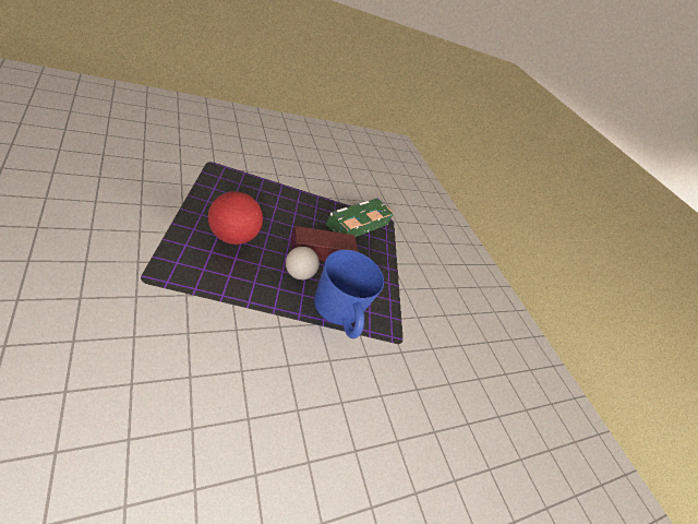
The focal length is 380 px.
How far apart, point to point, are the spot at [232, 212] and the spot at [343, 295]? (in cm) 16.5 cm
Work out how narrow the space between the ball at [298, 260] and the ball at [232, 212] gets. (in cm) 4.7 cm
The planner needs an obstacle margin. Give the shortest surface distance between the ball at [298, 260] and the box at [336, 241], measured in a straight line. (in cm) 0.7 cm
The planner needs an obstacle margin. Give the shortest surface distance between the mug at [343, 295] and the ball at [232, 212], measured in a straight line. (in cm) 9.8 cm
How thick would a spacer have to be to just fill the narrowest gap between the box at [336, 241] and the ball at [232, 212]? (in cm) 4.6 cm
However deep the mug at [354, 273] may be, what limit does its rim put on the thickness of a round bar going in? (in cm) 7.3 cm
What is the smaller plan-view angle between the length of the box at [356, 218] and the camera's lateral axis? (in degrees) 43 deg
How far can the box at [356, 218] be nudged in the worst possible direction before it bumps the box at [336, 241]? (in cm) 1.0 cm
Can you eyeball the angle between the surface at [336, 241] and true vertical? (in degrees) 90 deg
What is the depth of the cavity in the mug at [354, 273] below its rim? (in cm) 5.5 cm
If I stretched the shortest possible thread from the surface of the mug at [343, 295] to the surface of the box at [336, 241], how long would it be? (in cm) 3.8 cm
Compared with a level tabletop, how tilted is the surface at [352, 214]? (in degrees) 0 deg
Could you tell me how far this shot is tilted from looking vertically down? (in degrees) 48 deg
